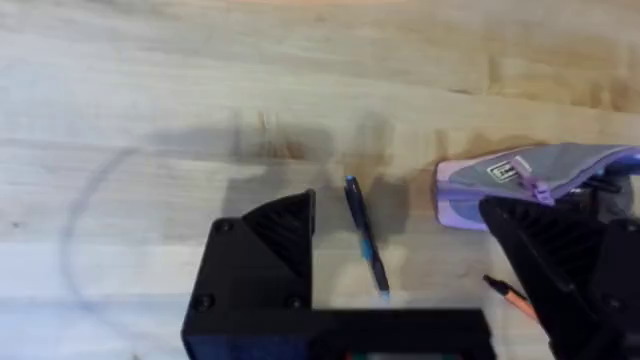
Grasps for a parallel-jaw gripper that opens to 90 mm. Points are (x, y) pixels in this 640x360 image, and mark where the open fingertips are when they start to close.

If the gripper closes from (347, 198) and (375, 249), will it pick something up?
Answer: No

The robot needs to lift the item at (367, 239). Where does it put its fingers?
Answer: [[349, 230], [376, 222]]

